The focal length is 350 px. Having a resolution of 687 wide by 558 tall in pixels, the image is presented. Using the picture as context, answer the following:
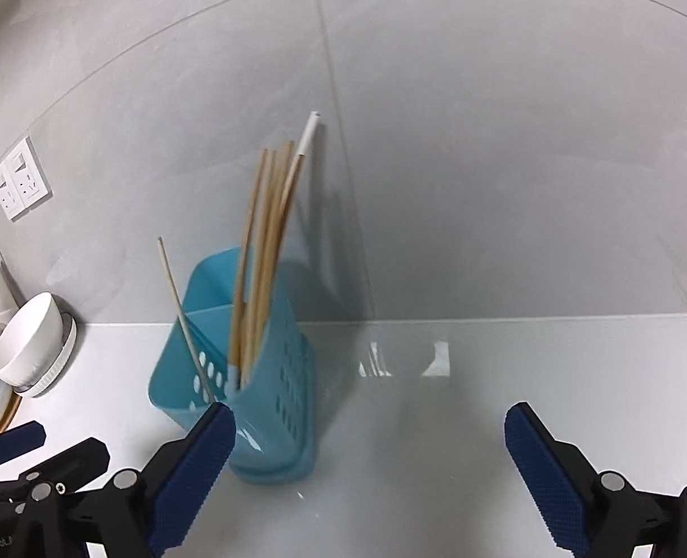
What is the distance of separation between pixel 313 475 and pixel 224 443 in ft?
0.656

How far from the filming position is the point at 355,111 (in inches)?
9.43

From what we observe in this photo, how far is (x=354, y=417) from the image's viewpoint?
29.6 centimetres

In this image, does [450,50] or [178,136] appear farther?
[178,136]

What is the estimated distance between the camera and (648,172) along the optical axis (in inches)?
8.06

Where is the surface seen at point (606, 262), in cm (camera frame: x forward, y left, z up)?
(27.4, -25.9, 2.3)

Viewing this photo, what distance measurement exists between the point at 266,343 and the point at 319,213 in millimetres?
137

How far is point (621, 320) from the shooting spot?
1.004ft

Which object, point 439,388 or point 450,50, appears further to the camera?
point 439,388

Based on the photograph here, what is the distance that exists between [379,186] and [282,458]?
0.754ft

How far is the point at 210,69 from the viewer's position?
227 mm

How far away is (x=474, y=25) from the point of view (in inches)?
7.04

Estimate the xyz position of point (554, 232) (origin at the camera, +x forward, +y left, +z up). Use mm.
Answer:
(269, -187, 46)

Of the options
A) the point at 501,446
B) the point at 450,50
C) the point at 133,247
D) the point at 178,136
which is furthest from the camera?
the point at 133,247

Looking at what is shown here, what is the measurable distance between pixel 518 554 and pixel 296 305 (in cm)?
32.8

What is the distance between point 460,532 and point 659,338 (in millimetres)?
315

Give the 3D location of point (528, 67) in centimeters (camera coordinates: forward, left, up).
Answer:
(18.9, -12.6, 15.6)

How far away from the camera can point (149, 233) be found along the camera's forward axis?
0.347m

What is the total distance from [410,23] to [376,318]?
291 millimetres

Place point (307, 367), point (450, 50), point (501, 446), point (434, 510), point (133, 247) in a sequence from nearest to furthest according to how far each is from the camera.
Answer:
point (450, 50) < point (434, 510) < point (501, 446) < point (307, 367) < point (133, 247)

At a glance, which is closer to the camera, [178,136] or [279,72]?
[279,72]

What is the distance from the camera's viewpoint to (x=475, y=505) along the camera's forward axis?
211mm

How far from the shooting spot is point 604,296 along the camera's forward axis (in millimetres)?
300
